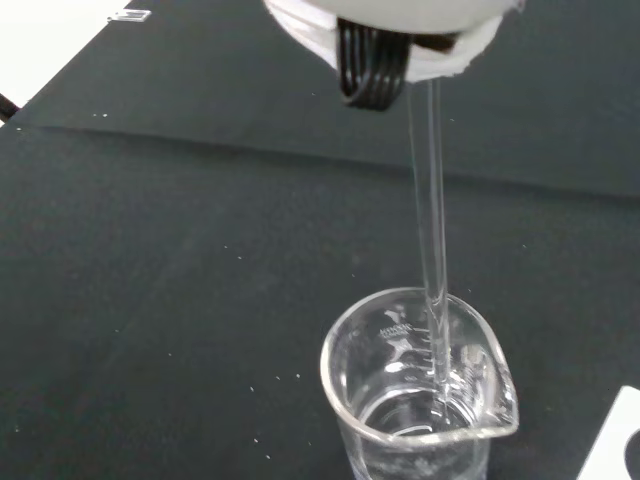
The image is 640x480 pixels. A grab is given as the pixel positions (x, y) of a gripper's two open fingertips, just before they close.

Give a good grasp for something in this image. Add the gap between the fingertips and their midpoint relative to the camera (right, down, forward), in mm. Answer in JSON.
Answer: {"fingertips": [[307, 400], [530, 389]], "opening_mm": 90, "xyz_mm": [38, 63, 250]}

